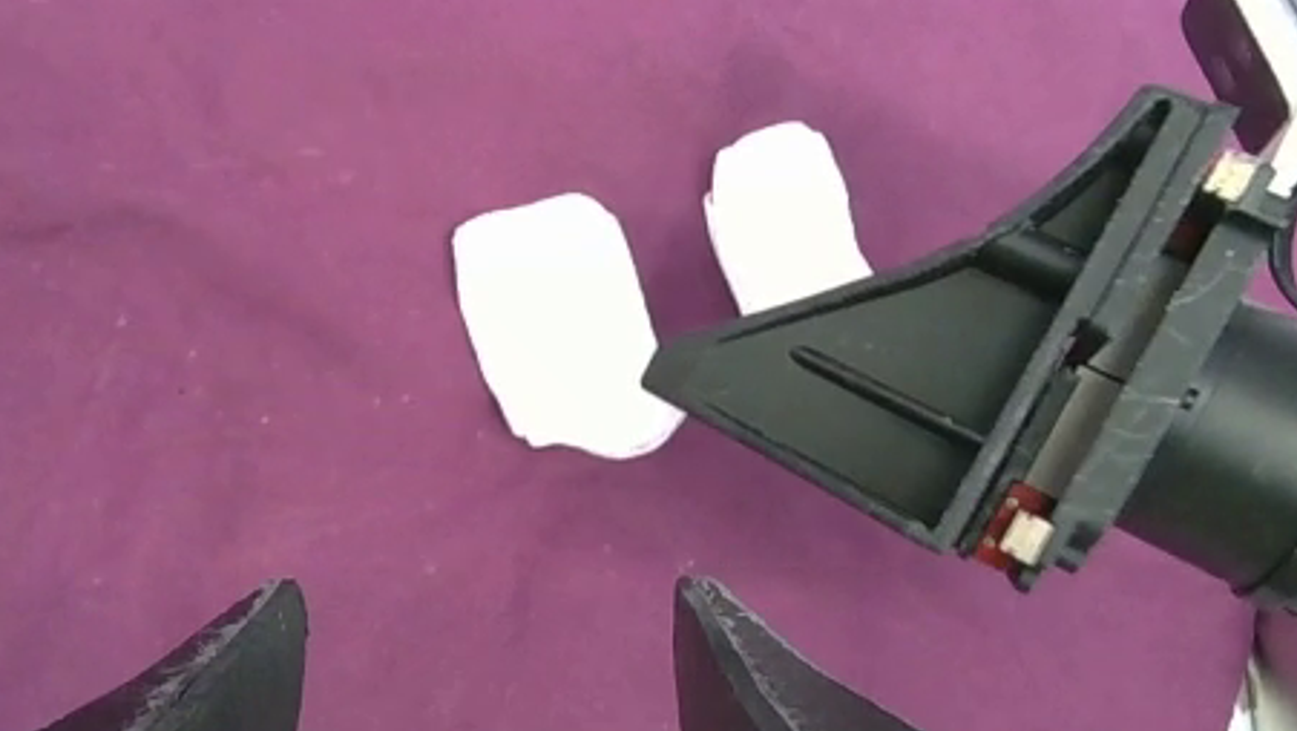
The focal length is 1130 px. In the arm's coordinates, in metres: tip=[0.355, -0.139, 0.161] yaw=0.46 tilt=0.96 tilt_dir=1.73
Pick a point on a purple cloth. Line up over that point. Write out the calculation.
Purple cloth: at (79, 67)
Going straight down, the gripper lands at: (282, 543)
Error right in the picture: about -0.051 m
Error up in the picture: about 0.113 m
Picture right, in the arm's axes = (cos(yaw), sin(yaw)) = (cos(0.46), sin(0.46)) = (0.896, 0.444)
Picture up, in the arm's axes = (-sin(yaw), cos(yaw)) = (-0.444, 0.896)
Move = error right * picture right + error up * picture up = -0.051 * (0.896, 0.444) + 0.113 * (-0.444, 0.896) = (-0.096, 0.079) m
New position = tip + move = (0.355, -0.139) + (-0.096, 0.079) = (0.259, -0.060) m
Length of the move = sqrt((-0.096)^2 + 0.079^2) = 0.124 m
Lined up before moving (within 0.02 m)? 0.124 >= 0.02, so no
